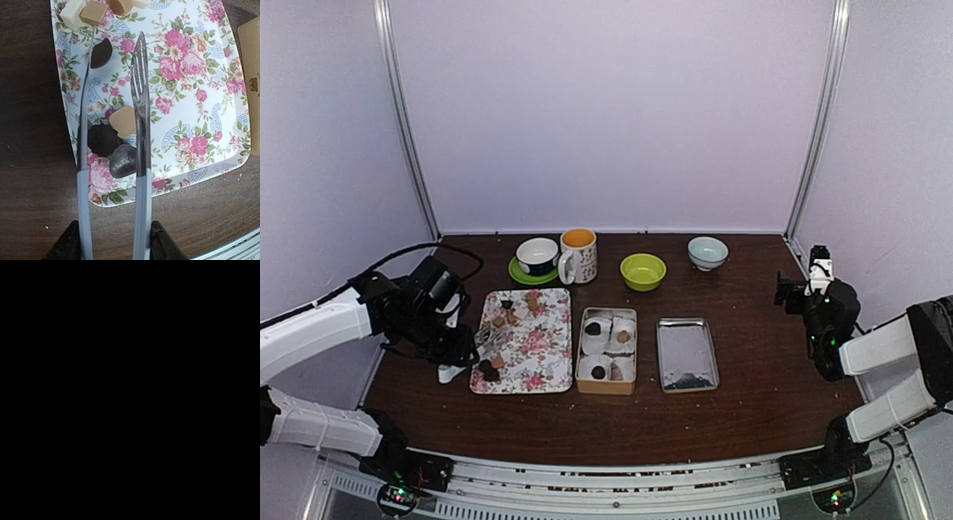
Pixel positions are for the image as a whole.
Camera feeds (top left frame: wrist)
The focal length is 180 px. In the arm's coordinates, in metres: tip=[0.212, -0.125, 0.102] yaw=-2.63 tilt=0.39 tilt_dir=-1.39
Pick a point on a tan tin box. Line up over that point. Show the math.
Tan tin box: at (255, 92)
Spot straight below the gripper: (103, 181)
Offset right in the image: about 0.194 m
Offset up in the image: about 0.103 m
Image right, in the arm's axes = (cos(yaw), sin(yaw)) = (cos(-2.63), sin(-2.63)) = (-0.872, -0.490)
Image up, in the arm's axes = (-sin(yaw), cos(yaw)) = (0.490, -0.872)
Move = offset right * image right + offset up * image up = 0.194 * (-0.872, -0.490) + 0.103 * (0.490, -0.872) = (-0.119, -0.185) m
Target = tip + move = (0.212, -0.125) + (-0.119, -0.185) = (0.093, -0.310) m
Distance to move = sqrt((-0.119)^2 + (-0.185)^2) = 0.220 m
Lined up to begin with (within 0.02 m)? 0.220 >= 0.02, so no
